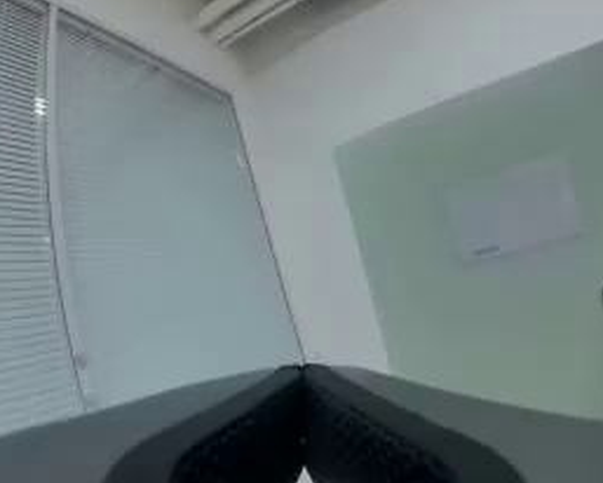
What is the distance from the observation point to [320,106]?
6.497 feet

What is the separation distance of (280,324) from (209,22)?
169.4cm

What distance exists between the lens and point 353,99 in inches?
74.81

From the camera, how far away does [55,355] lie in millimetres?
753

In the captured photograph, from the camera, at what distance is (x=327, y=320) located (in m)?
1.909

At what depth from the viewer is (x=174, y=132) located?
1.412 m

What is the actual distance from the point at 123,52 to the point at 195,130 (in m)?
0.470

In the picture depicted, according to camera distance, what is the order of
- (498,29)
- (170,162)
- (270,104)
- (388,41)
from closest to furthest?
(170,162), (498,29), (388,41), (270,104)

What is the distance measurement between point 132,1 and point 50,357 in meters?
1.504

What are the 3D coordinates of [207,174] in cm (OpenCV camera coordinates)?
(-42.5, -29.7, 154.7)

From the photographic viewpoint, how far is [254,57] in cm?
219.4

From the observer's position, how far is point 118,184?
1.087m

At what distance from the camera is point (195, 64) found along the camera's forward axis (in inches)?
65.95

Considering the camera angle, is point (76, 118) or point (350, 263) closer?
point (76, 118)

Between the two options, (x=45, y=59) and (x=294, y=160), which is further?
(x=294, y=160)

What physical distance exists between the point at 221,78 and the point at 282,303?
4.275 feet

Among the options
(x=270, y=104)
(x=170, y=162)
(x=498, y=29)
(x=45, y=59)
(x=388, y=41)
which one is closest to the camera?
(x=45, y=59)

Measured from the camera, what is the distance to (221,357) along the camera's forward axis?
129.0 cm

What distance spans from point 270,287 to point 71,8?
57.55 inches

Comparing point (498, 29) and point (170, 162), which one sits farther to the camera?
point (498, 29)

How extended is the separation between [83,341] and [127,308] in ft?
0.593

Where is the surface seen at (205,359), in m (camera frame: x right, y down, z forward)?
(-0.337, 0.421, 1.215)

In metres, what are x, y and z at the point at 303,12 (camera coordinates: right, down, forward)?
(0.007, -1.514, 2.056)
